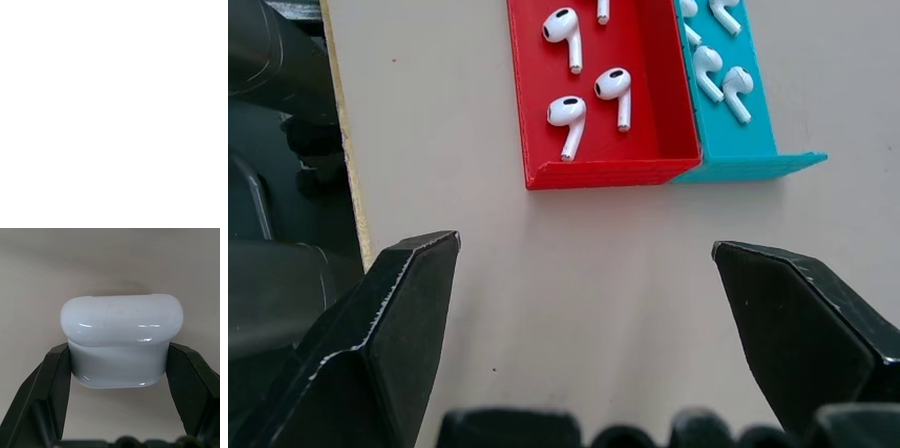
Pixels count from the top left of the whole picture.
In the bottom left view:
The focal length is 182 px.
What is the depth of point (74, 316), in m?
0.076
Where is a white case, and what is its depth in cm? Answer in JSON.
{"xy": [120, 339], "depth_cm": 7.7}
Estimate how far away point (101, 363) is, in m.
0.086
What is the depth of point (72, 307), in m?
0.078
